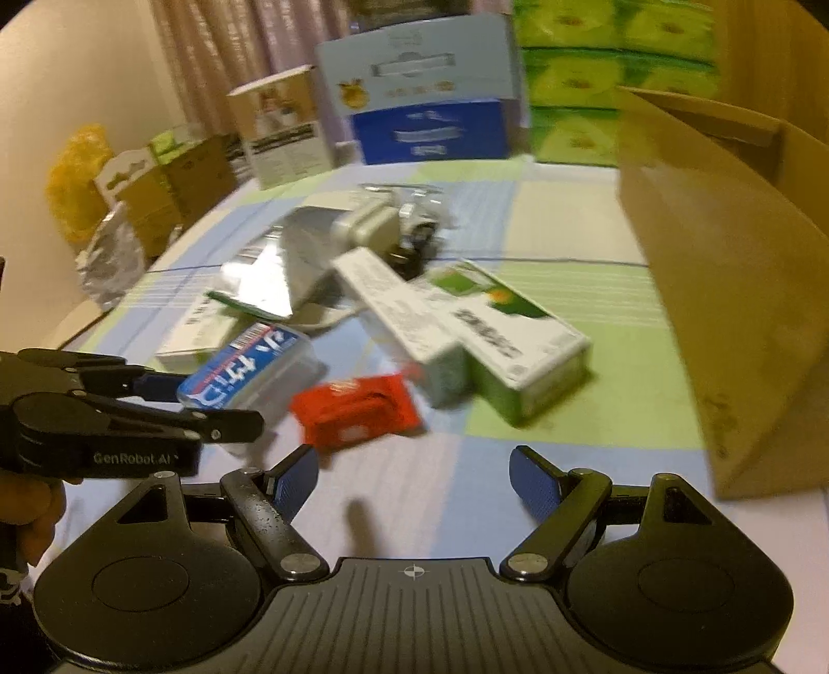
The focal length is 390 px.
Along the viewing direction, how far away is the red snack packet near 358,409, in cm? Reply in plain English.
In camera coordinates, the red snack packet near 358,409 has a depth of 19.3 centimetres.

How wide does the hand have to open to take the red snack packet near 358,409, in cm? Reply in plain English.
Edge to edge, the red snack packet near 358,409 spans 3.4 centimetres.

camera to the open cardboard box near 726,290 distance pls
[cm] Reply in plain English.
The open cardboard box near 726,290 is at a depth of 13.3 centimetres.

